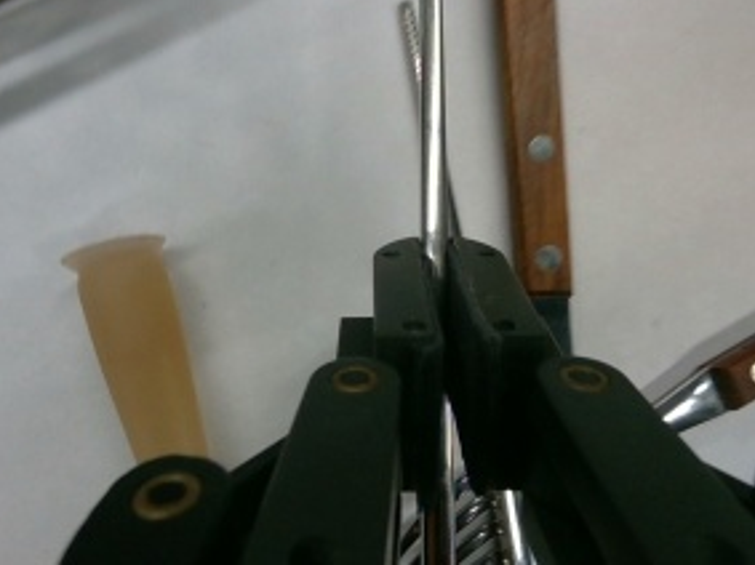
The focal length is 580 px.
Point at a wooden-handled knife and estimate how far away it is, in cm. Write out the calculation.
Location: (532, 126)
Edge pixels: (504, 141), (560, 138)
Span in pixels = sqrt((560 - 504)^2 + (141 - 138)^2) = 56 px
True span ≈ 1.4 cm
Depth = focal length * true span / span in pixels = 580 * 1.4 / 56 = 14.5 cm
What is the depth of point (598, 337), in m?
0.15
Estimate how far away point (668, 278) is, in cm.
15.9
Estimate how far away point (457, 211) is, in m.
0.15
